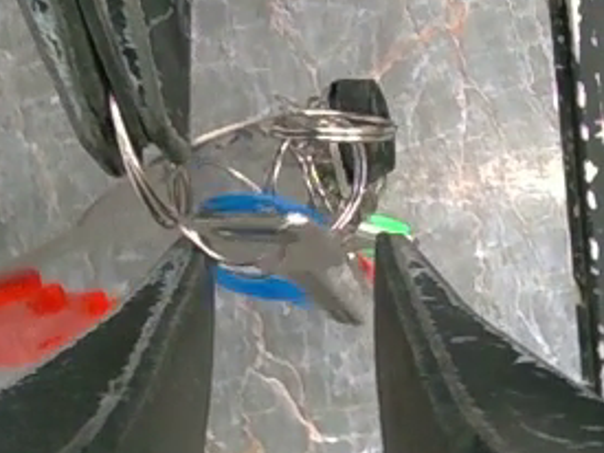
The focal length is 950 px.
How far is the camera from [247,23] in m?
0.429

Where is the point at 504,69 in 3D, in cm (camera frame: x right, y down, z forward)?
(8.9, -7.0, 41.5)

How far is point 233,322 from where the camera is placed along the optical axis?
0.410 metres

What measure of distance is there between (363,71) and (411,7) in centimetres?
3.7

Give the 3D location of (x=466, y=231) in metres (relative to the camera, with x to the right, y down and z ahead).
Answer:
(0.070, 0.002, 0.406)

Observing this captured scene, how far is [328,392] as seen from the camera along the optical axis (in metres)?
0.402

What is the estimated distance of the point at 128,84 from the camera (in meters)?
0.121

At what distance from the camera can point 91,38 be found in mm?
121

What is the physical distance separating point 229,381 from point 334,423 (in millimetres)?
47

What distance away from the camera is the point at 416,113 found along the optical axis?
0.416 m

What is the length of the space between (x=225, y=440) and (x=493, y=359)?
1.048ft

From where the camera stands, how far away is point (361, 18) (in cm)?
42.4

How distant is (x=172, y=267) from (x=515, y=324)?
0.957ft

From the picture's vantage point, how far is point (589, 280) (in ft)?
1.311

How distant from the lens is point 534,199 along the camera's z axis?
40.5 centimetres

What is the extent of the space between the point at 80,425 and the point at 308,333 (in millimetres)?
327

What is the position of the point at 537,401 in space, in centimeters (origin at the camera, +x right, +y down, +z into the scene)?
(2.1, 1.5, 8.6)

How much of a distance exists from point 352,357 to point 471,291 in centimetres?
5.7
